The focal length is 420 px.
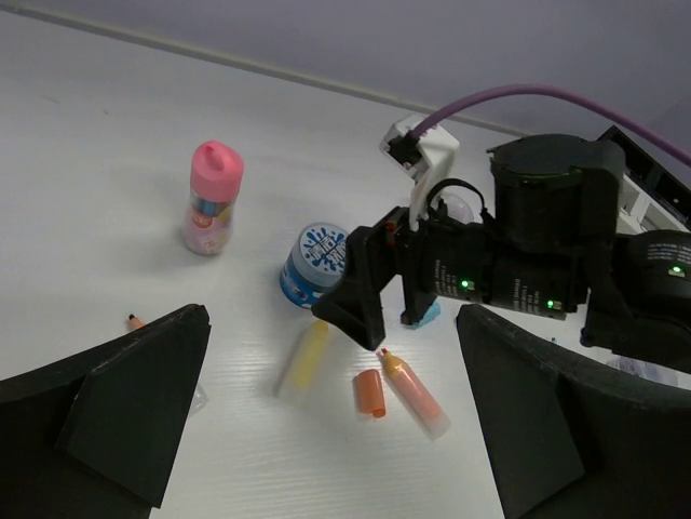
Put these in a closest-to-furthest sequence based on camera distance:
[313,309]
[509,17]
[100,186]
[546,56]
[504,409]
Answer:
[504,409] → [313,309] → [100,186] → [509,17] → [546,56]

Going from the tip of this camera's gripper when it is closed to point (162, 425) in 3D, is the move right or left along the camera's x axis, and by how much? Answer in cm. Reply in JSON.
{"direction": "left", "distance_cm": 4.5}

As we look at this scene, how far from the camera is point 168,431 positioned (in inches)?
4.69

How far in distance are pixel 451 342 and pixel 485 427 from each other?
1.231ft

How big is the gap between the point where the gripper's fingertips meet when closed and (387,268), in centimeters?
16.7

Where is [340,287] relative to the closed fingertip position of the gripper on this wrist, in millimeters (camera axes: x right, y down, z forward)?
(0, 0, 177)

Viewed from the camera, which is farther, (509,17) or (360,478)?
(509,17)

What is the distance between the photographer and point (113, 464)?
0.093m

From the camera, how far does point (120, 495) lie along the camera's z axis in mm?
95

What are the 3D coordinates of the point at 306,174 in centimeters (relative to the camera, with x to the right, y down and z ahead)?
(-5.4, -11.5, 53.7)

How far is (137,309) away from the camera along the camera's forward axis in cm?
37.4

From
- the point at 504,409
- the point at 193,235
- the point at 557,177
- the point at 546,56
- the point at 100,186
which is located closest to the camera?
the point at 504,409

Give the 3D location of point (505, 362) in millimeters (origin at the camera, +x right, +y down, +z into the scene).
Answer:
(40, 25, 107)

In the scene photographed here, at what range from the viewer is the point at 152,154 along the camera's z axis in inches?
18.30

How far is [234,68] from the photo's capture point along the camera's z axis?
58.8cm

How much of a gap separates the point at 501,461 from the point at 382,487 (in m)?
0.304

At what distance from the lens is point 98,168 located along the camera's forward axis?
0.431 m

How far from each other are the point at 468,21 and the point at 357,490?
2.117 ft

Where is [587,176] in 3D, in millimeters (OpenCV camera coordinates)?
(130, -48, 227)

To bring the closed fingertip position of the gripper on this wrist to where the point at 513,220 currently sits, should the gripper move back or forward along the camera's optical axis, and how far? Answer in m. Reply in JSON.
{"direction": "forward", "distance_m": 0.105}

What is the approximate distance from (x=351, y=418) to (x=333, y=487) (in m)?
0.061

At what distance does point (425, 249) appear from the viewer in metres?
0.313

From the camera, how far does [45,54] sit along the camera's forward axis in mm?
477

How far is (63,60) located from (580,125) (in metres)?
0.880

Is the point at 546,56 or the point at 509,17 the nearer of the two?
the point at 509,17

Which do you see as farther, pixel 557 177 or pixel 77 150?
pixel 77 150

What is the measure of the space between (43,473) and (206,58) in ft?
2.127
